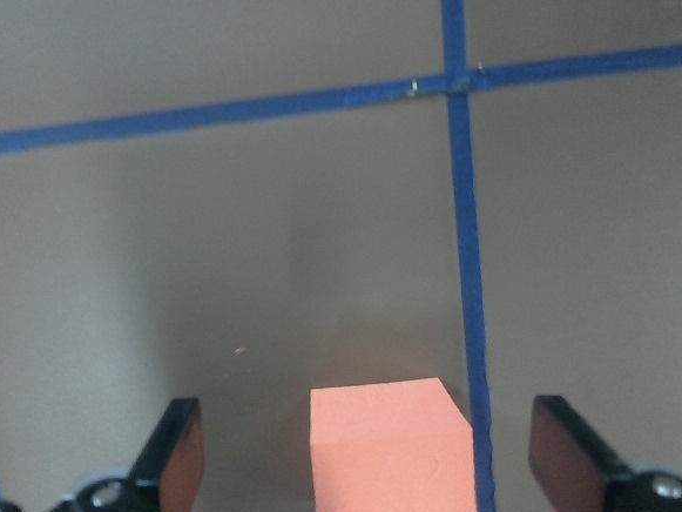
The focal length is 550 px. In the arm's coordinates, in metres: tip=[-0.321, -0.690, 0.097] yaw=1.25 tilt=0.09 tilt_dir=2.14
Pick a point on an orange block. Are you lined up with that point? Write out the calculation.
Orange block: pixel (390, 443)
Where the gripper would land: (343, 334)
Gap right in the image ≈ 0.013 m
Gap up in the image ≈ -0.027 m
Image right, in the arm's axes = (cos(yaw), sin(yaw)) = (cos(1.25), sin(1.25)) = (0.315, 0.949)
Image up, in the arm's axes = (-sin(yaw), cos(yaw)) = (-0.949, 0.315)
Move = gap right · image right + gap up · image up = 0.013 · (0.315, 0.949) + (-0.027) · (-0.949, 0.315) = (0.030, 0.004) m
Goal = tip + move = (-0.321, -0.690) + (0.030, 0.004) = (-0.291, -0.686) m
Distance to move = √(0.030² + 0.004²) = 0.030 m
Lined up (within 0.02 m)? 0.030 ≥ 0.02, so no
